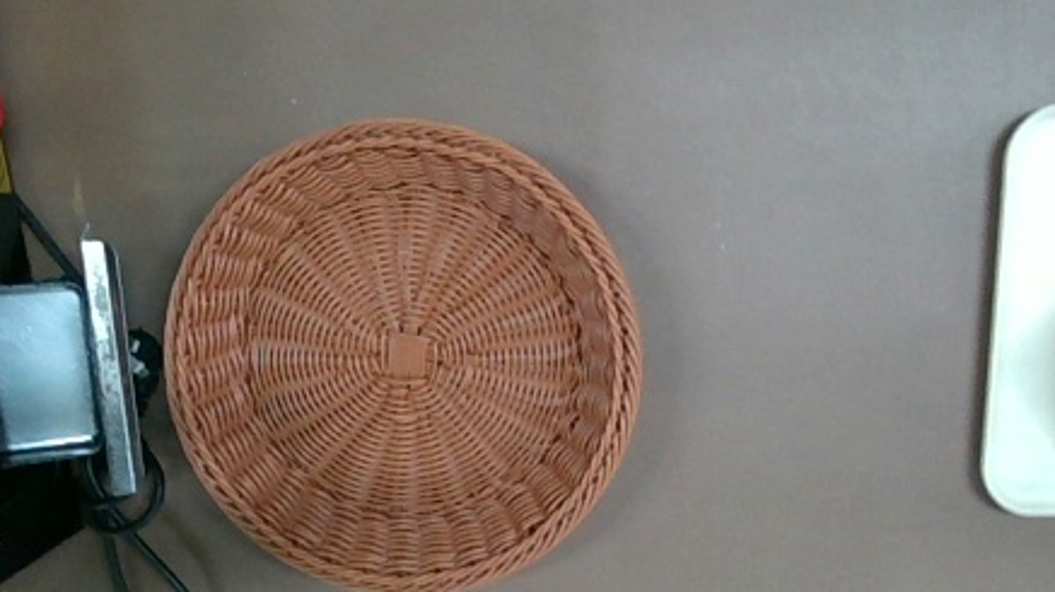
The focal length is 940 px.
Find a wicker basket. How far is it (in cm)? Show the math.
Pixel: (404, 375)
Edge pixels: (170, 357), (638, 357)
Size in pixels = 638 - 170 = 468 px
Physical size ≈ 28.5 cm
Depth = focal length · physical size / size in pixels = 940 · 28.5 / 468 = 57.2 cm
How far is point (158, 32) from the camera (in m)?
0.60
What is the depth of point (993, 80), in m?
0.59
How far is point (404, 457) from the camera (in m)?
0.62
